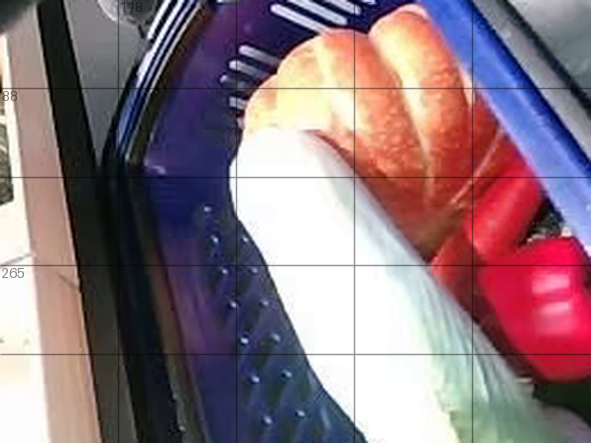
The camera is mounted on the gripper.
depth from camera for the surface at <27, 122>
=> 49.6cm
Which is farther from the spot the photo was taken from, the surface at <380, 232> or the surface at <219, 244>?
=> the surface at <219, 244>
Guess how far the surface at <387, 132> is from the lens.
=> 44.0cm
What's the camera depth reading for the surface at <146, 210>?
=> 52.0cm
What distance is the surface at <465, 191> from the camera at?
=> 46.0cm
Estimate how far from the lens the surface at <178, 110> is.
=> 55.0cm
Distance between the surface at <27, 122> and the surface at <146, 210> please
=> 10.2cm
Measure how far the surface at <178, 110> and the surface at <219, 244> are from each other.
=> 10.7cm
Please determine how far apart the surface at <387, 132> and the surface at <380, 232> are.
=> 7.7cm
